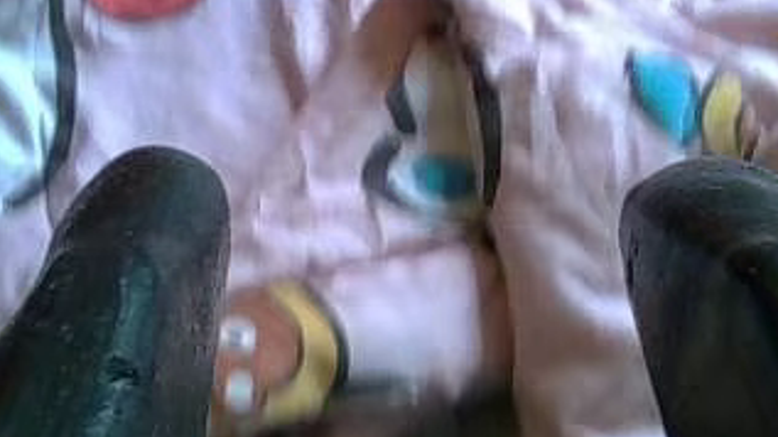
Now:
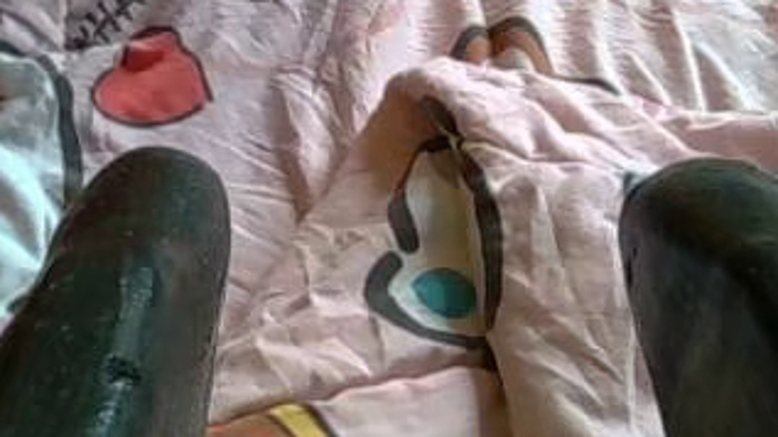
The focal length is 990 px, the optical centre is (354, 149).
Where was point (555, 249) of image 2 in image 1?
[556, 126]
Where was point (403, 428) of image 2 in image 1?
[402, 307]
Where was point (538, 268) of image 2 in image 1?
[538, 146]
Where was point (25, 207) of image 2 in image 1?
[18, 105]
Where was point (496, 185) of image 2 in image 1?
[495, 69]
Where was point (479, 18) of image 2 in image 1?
out of view
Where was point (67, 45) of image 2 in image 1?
out of view
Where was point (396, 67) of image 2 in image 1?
out of view
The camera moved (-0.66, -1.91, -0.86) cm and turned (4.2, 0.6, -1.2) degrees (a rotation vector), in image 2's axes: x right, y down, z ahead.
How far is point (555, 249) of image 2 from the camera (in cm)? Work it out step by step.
Same point in image 1: (556, 126)
Lens distortion: small
Corrected for the turn = (556, 126) rotated by (-4.2, -0.6, 1.2) degrees = (545, 203)
Disparity in y = 203 − 249 = -46 px
Pixels from centre = 203 − 149 = 54 px
Depth = (focal length × move down − pixels from centre × move ahead) / disparity = (990 × (-1.91) − 54 × (-0.86)) / (-46) = (-1890.9 − (-46.44)) / (-46) = -1844.46 / (-46) = 40.1 cm
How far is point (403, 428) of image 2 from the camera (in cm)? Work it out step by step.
Same point in image 1: (402, 307)
Lens distortion: small
Corrected for the turn = (402, 307) rotated by (-4.2, -0.6, 1.2) degrees = (388, 383)
Disparity in y = 383 − 428 = -45 px
Pixels from centre = 383 − 149 = 234 px
Depth = (focal length × move down − pixels from centre × move ahead) / disparity = (990 × (-1.91) − 234 × (-0.86)) / (-45) = (-1890.9 − (-201.24)) / (-45) = -1689.66 / (-45) = 37.5 cm
